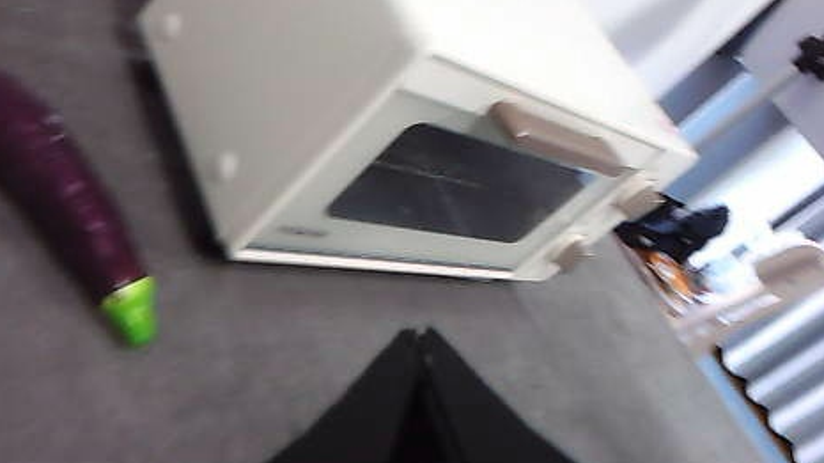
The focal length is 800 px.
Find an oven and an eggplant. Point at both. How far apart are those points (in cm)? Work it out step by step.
Oven: at (369, 102), depth ~ 40.4 cm
Eggplant: at (50, 201), depth ~ 39.9 cm
Gap in the image plane ~ 16.5 cm
Depth gap = 40.4 - 39.9 = 0.5 cm
Straight-line distance = sqrt(gap in the image plane**2 + depth gap**2) = sqrt(16.5**2 + 0.5**2) = 16.5 cm
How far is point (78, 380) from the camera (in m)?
0.375
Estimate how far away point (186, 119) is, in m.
0.498
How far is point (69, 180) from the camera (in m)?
0.402
